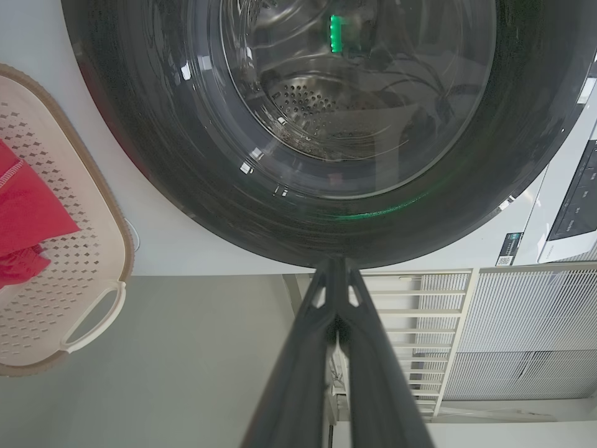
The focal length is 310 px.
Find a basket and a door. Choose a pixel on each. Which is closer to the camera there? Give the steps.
Basket: pixel (93, 229), depth: about 41.6 cm
Door: pixel (143, 156), depth: about 33.8 cm
Comparison: 33.8 < 41.6
Answer: door
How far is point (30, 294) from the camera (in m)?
0.382
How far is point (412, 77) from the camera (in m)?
0.339
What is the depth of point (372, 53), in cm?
33.6
